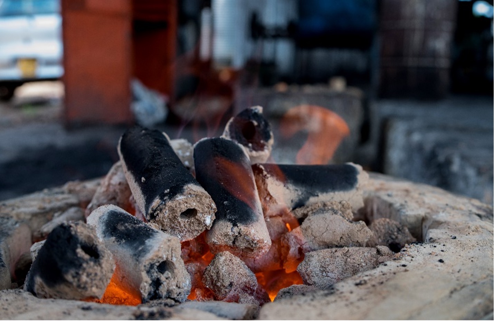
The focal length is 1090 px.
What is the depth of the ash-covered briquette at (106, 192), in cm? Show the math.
Edges: (120, 161), (85, 217)
True span ≈ 6.1 cm
Span in pixels = √((120 − 85)² + (217 − 161)²) = 66 px
Distance from the camera = focal length × true span / span in pixels = 1090 × 6.1 / 66 = 100.7 cm
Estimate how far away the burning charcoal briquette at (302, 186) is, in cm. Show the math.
Edges: (256, 183), (367, 181)
True span ≈ 10.0 cm
Span in pixels = √((367 − 256)² + (183 − 181)²) = 111 px
Distance from the camera = focal length × true span / span in pixels = 1090 × 10.0 / 111 = 98.2 cm
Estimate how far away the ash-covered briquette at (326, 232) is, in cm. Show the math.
Edges: (281, 257), (369, 228)
True span ≈ 8.0 cm
Span in pixels = √((369 − 281)² + (257 − 228)²) = 93 px
Distance from the camera = focal length × true span / span in pixels = 1090 × 8.0 / 93 = 93.8 cm
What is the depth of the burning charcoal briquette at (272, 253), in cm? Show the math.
Edges: (282, 217), (251, 270)
True span ≈ 5.3 cm
Span in pixels = √((282 − 251)² + (270 − 217)²) = 61 px
Distance from the camera = focal length × true span / span in pixels = 1090 × 5.3 / 61 = 94.7 cm
